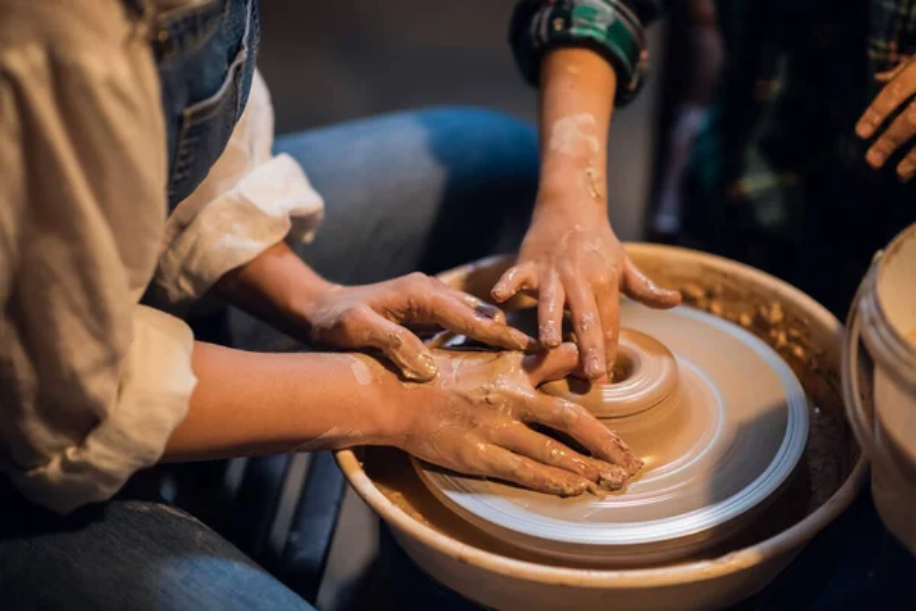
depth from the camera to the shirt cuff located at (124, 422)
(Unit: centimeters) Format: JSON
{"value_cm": 76.4}
